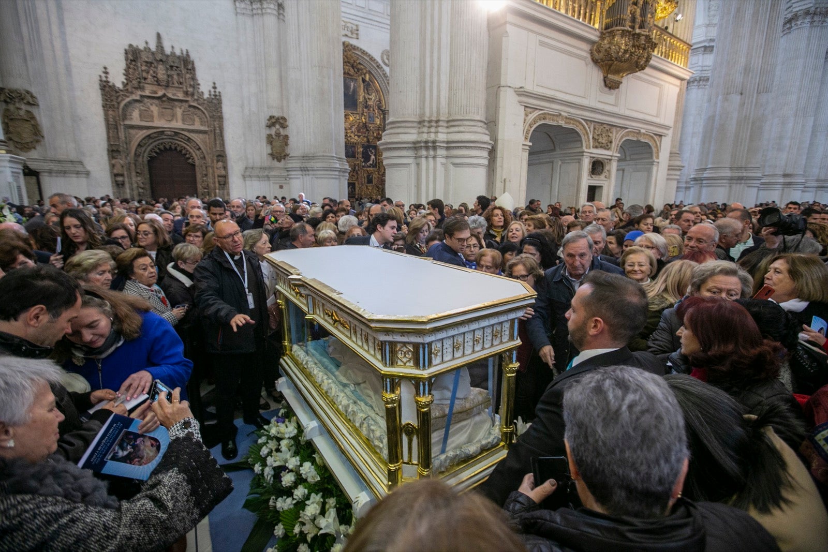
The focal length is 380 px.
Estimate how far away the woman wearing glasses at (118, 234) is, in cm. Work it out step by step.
Endpoints: (109, 225), (134, 243)
Physical span ≈ 29.3 cm
Span in the image = sqrt((134 - 109)^2 + (243 - 225)^2) = 31 px
Distance = focal length * physical span / span in the image = 380 * 29.3 / 31 = 359.2 cm
